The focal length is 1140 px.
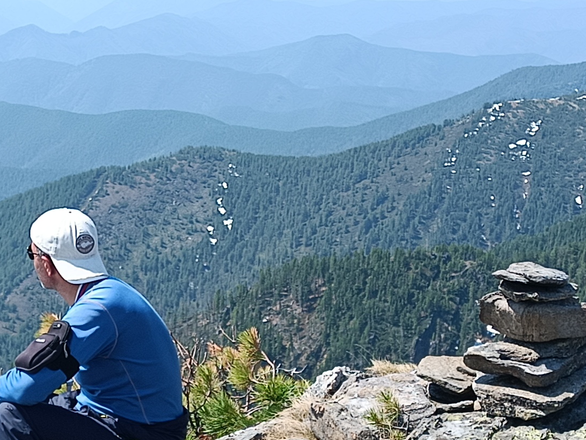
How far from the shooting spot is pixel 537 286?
10671 mm

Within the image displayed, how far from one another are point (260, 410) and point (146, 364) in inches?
180

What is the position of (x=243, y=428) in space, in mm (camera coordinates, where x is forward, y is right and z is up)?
(12276, -550, -2284)

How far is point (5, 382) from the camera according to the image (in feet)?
27.4

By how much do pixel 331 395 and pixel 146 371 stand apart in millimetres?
3637

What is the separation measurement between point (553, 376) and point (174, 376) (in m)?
3.59

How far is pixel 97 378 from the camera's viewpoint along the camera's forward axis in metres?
8.87

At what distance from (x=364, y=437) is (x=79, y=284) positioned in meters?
3.27

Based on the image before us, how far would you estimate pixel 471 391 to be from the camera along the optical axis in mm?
11027

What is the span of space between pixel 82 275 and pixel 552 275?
4.44 metres

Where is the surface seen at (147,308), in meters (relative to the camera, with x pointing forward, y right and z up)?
(8.71, -1.13, -0.69)

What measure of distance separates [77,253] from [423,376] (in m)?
4.57

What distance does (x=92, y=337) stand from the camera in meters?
8.50

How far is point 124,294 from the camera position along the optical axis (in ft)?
28.9

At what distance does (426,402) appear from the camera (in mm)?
11452

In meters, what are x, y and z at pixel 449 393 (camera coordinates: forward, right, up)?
(11.25, 1.51, -1.73)

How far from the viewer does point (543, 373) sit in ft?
34.1

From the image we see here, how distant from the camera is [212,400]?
43.2 ft
